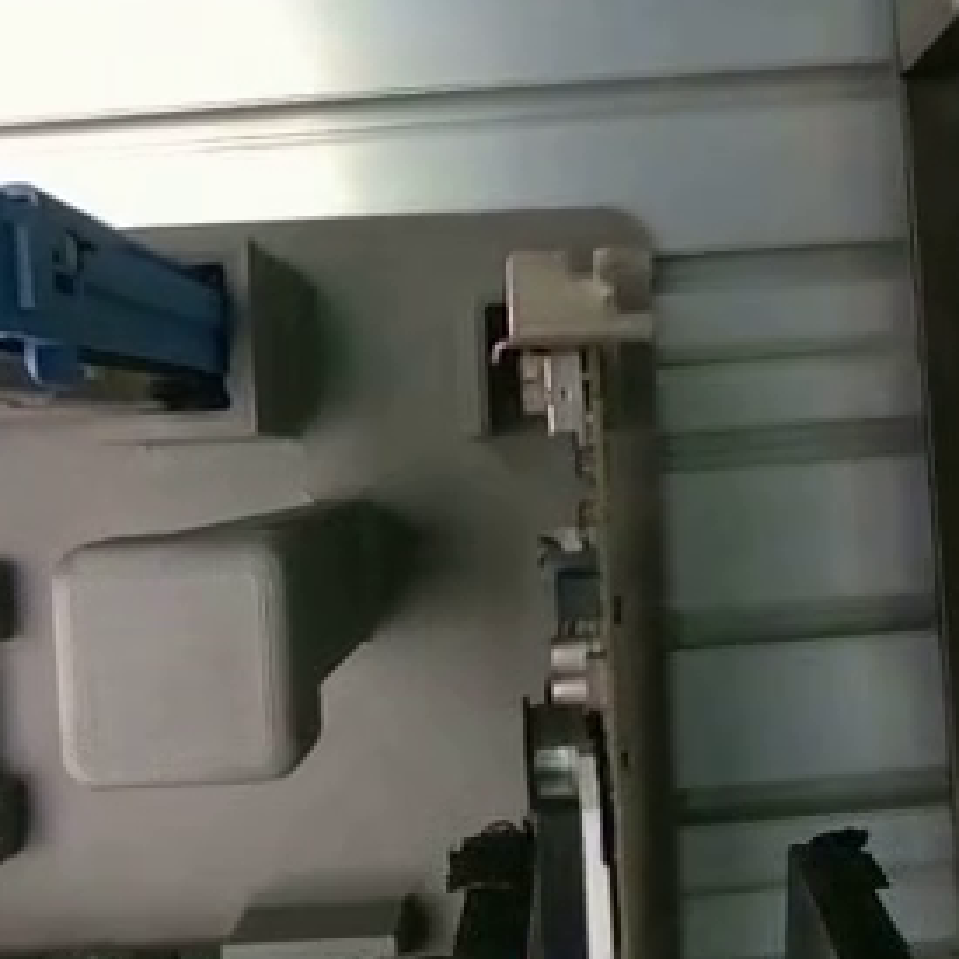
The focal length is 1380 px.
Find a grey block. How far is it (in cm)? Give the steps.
Location: (200, 639)
Edge pixels: (215, 528), (233, 782)
Size in the image = sqrt((233 - 215)^2 + (782 - 528)^2) = 255 px
Physical size: about 3.0 cm
Depth = focal length * physical size / size in the image = 1380 * 3.0 / 255 = 16.2 cm
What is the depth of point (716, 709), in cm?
30.7
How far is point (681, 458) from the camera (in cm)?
30.6
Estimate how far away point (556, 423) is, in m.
0.223
